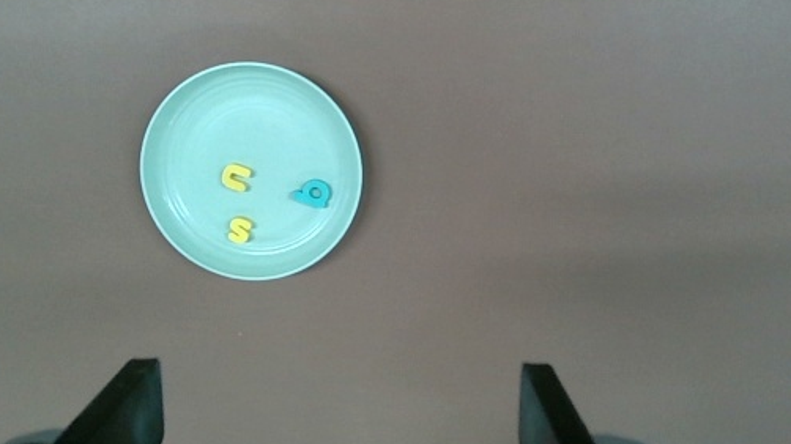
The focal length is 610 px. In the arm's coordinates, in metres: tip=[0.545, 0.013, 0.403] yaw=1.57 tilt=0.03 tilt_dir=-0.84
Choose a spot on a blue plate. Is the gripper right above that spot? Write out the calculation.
Blue plate: at (259, 219)
Spot straight below the gripper: (379, 161)
Error right in the picture: about -0.113 m
Error up in the picture: about -0.054 m
Picture right, in the arm's axes = (cos(yaw), sin(yaw)) = (cos(1.57), sin(1.57)) = (0.001, 1.000)
Picture up, in the arm's axes = (-sin(yaw), cos(yaw)) = (-1.000, 0.001)
Move = error right * picture right + error up * picture up = -0.113 * (0.001, 1.000) + (-0.054) * (-1.000, 0.001) = (0.054, -0.113) m
New position = tip + move = (0.545, 0.013) + (0.054, -0.113) = (0.599, -0.100) m
Length of the move = sqrt(0.054^2 + (-0.113)^2) = 0.125 m
Lined up (within 0.02 m)? 0.125 >= 0.02, so no
